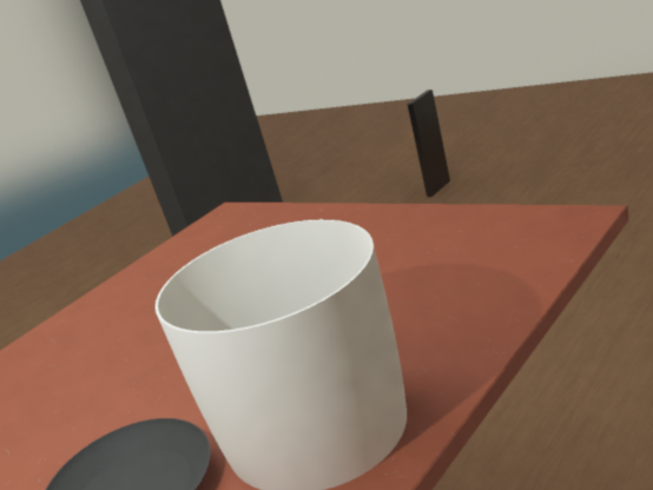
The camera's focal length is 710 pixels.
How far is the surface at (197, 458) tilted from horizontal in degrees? 32
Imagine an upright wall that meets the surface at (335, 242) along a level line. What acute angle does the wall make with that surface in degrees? 0
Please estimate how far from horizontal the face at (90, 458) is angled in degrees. 36
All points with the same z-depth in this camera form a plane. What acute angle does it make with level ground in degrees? 67
